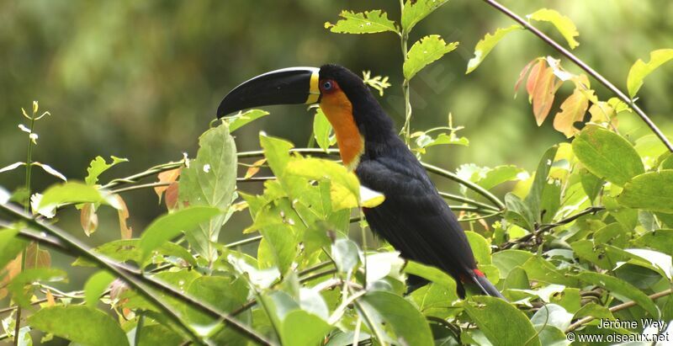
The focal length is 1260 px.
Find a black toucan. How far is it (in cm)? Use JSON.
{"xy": [373, 166], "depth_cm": 131.4}
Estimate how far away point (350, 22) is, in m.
1.031
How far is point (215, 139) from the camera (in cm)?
89.9
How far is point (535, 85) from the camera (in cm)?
110.3
